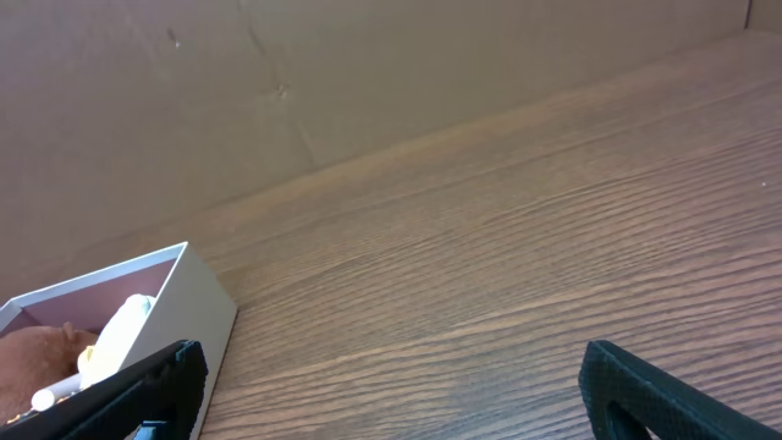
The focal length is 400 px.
<question>What distance is the brown plush from the camera at?</question>
<answer>330 millimetres</answer>
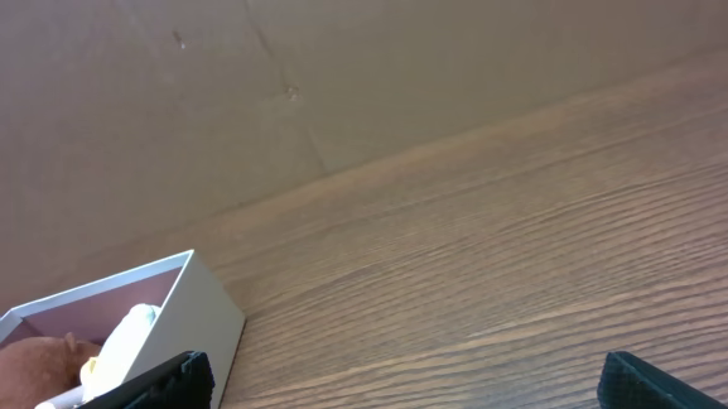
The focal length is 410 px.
<question>What distance is the brown plush from the camera at?</question>
<answer>330 millimetres</answer>
